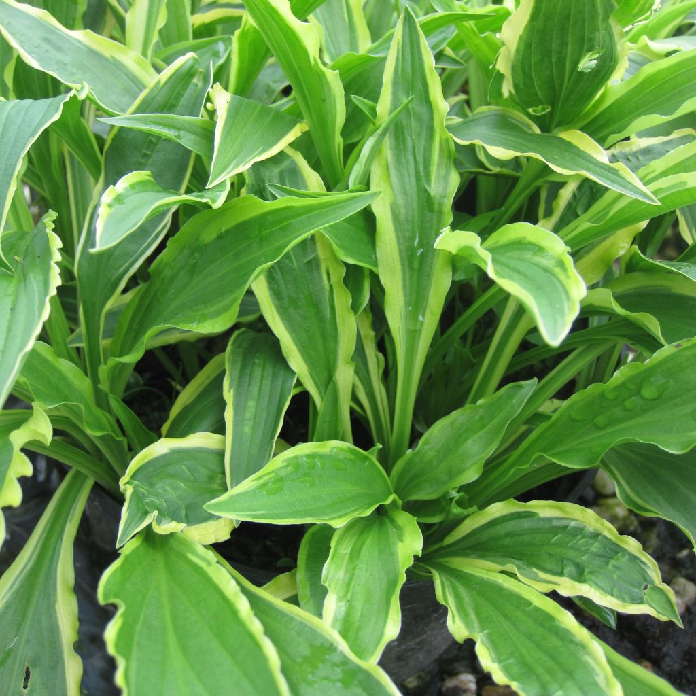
depth of the green leaf near [412, 210]:
362 millimetres
camera-to-point at [409, 342] distance:
372 millimetres
nearest pick (the point at [311, 288], the point at [602, 370]):
the point at [311, 288]
the point at [574, 427] distance from lens:
353 millimetres
the green leaf near [412, 210] → the point at [574, 427] length:
92 millimetres
